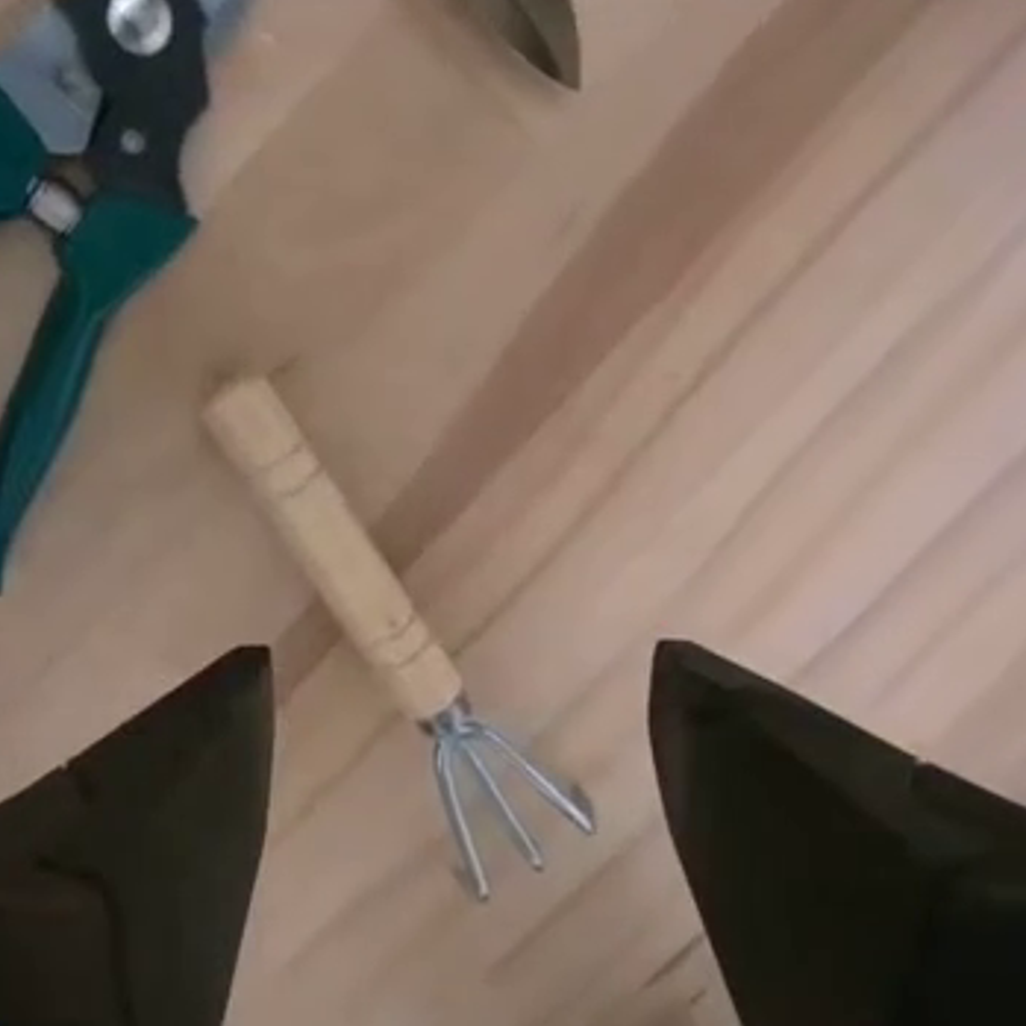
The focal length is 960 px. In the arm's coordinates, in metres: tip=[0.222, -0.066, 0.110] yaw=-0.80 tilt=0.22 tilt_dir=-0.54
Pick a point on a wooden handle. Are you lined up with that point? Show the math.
Wooden handle: at (251, 424)
Going straight down, the gripper lands at: (316, 454)
Offset right in the picture ≈ -0.015 m
Offset up in the picture ≈ 0.008 m
Picture right, in the arm's axes = (cos(yaw), sin(yaw)) = (cos(-0.80), sin(-0.80)) = (0.697, -0.717)
Picture up, in the arm's axes = (-sin(yaw), cos(yaw)) = (0.717, 0.697)
Move = offset right × picture right + offset up × picture up = -0.015 × (0.697, -0.717) + 0.008 × (0.717, 0.697) = (-0.005, 0.016) m
New position = tip + move = (0.222, -0.066) + (-0.005, 0.016) = (0.217, -0.050) m
Distance to move = √((-0.005)² + 0.016²) = 0.017 m
Lined up (within 0.02 m)? 0.017 < 0.02, so yes
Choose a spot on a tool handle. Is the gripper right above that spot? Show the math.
Tool handle: at (127, 236)
Going straight down, the gripper lands at: (316, 454)
Offset right in the picture ≈ -0.038 m
Offset up in the picture ≈ 0.048 m
Picture right, in the arm's axes = (cos(yaw), sin(yaw)) = (cos(-0.80), sin(-0.80)) = (0.697, -0.717)
Picture up, in the arm's axes = (-sin(yaw), cos(yaw)) = (0.717, 0.697)
Move = offset right × picture right + offset up × picture up = -0.038 × (0.697, -0.717) + 0.048 × (0.717, 0.697) = (0.008, 0.061) m
New position = tip + move = (0.222, -0.066) + (0.008, 0.061) = (0.230, -0.005) m
Distance to move = √(0.008² + 0.061²) = 0.062 m
Lined up (within 0.02 m)? 0.062 ≥ 0.02, so no
